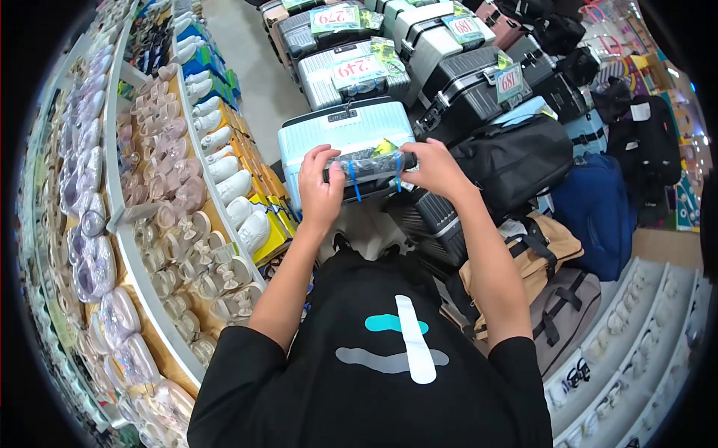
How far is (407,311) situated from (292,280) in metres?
0.198

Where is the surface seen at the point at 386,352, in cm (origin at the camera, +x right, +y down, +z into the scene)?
(2.4, 16.5, 26.7)

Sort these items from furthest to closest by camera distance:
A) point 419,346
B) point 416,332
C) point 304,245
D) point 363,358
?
1. point 304,245
2. point 416,332
3. point 419,346
4. point 363,358

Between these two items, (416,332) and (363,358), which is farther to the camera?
(416,332)

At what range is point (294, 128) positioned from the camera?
0.682 meters

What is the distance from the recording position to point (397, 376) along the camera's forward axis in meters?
0.227

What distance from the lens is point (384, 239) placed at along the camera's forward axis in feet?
4.619

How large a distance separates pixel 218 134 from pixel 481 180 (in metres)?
1.052

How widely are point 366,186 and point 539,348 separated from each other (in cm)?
81.8

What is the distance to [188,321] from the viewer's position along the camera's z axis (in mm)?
500

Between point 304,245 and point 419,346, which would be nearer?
point 419,346

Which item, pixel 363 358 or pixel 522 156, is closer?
pixel 363 358

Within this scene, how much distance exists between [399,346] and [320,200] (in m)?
0.252

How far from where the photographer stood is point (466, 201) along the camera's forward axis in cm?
34.5

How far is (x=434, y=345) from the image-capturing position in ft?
0.924

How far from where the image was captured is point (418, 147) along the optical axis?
377 mm

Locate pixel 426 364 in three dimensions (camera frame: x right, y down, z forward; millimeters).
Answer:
(74, 175, 245)

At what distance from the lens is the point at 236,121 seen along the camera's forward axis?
3.318ft

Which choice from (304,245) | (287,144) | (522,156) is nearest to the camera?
(304,245)

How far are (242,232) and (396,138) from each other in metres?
0.591

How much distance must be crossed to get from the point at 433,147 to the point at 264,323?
411 millimetres

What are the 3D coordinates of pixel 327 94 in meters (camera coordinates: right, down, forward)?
(-0.145, -0.473, 0.729)

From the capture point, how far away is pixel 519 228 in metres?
0.645
